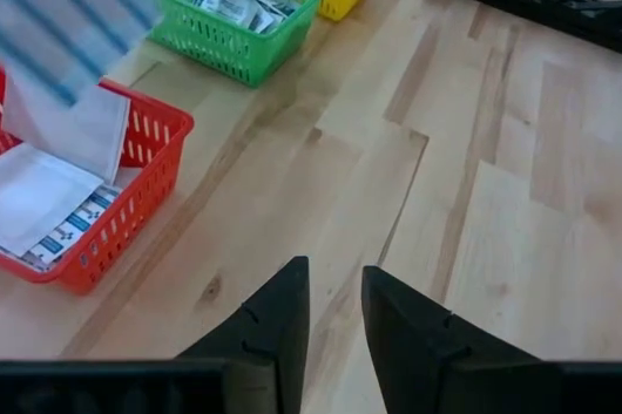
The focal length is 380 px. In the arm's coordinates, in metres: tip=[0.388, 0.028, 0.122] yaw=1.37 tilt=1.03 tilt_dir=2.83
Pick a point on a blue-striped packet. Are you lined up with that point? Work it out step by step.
Blue-striped packet: at (65, 236)
Where the gripper would land if it went straight down: (280, 383)
Offset right in the picture ≈ -0.121 m
Offset up in the picture ≈ 0.063 m
Picture right, in the arm's axes = (cos(yaw), sin(yaw)) = (cos(1.37), sin(1.37)) = (0.199, 0.980)
Picture up, in the arm's axes = (-sin(yaw), cos(yaw)) = (-0.980, 0.199)
Move = offset right · picture right + offset up · picture up = -0.121 · (0.199, 0.980) + 0.063 · (-0.980, 0.199) = (-0.086, -0.106) m
New position = tip + move = (0.388, 0.028) + (-0.086, -0.106) = (0.302, -0.078) m
Distance to move = √((-0.086)² + (-0.106)²) = 0.136 m
Lined up (within 0.02 m)? 0.136 ≥ 0.02, so no
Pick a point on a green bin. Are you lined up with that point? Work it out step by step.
Green bin: at (247, 54)
Where the gripper would land if it went straight down: (280, 383)
Offset right in the picture ≈ -0.039 m
Offset up in the picture ≈ 0.219 m
Picture right, in the arm's axes = (cos(yaw), sin(yaw)) = (cos(1.37), sin(1.37)) = (0.199, 0.980)
Picture up, in the arm's axes = (-sin(yaw), cos(yaw)) = (-0.980, 0.199)
Move = offset right · picture right + offset up · picture up = -0.039 · (0.199, 0.980) + 0.219 · (-0.980, 0.199) = (-0.222, 0.005) m
New position = tip + move = (0.388, 0.028) + (-0.222, 0.005) = (0.166, 0.033) m
Distance to move = √((-0.222)² + 0.005²) = 0.222 m
Lined up (within 0.02 m)? 0.222 ≥ 0.02, so no
